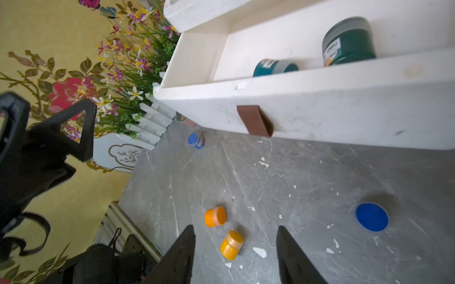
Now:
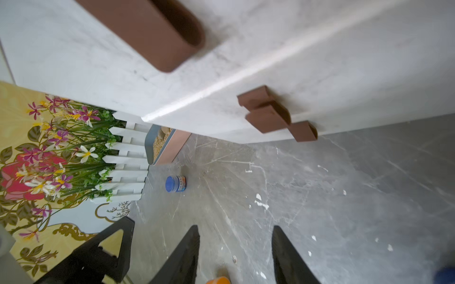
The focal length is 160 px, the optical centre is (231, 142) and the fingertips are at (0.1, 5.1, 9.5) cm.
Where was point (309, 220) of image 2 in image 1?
[294, 176]
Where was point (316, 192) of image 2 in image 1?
[303, 160]
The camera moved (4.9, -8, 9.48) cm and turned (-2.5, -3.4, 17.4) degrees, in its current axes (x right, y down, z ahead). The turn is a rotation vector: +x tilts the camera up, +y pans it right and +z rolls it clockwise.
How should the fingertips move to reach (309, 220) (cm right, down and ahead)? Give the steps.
Same point in image 1: (294, 176)
Lens distortion: small
Corrected for the turn = (294, 176) rotated by (2.5, 3.4, -17.4) degrees = (311, 147)
Shift in y = 147 - 220 = -73 px
Pixels from centre = 147 - 142 = 5 px
Depth = (focal length · move down - pixels from centre · move ahead) / shift = (160 · (-8) - 5 · 9.48) / (-73) = (-1280 - 47.4) / (-73) = -1327.4 / (-73) = 18.2 cm
Right of the camera ≈ 8.9 cm
Down from the camera ≈ 8.3 cm
Offset = (right, down, depth) - fingertips = (8.9, 8.3, 18.2) - (0.1, 5.1, 9.5) = (8.8, 3.2, 8.7) cm
Between the fingers? no
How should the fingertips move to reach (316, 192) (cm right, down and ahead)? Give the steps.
Same point in image 1: (303, 160)
Lens distortion: small
Corrected for the turn = (303, 160) rotated by (2.5, 3.4, -17.4) degrees = (316, 129)
Shift in y = 129 - 192 = -63 px
Pixels from centre = 129 - 142 = -13 px
Depth = (focal length · move down - pixels from centre · move ahead) / shift = (160 · (-8) - (-13) · 9.48) / (-63) = (-1280 - (-123.24)) / (-63) = -1156.76 / (-63) = 18.4 cm
Right of the camera ≈ 9.8 cm
Down from the camera ≈ 5.4 cm
Offset = (right, down, depth) - fingertips = (9.8, 5.4, 18.4) - (0.1, 5.1, 9.5) = (9.7, 0.3, 8.9) cm
Between the fingers? no
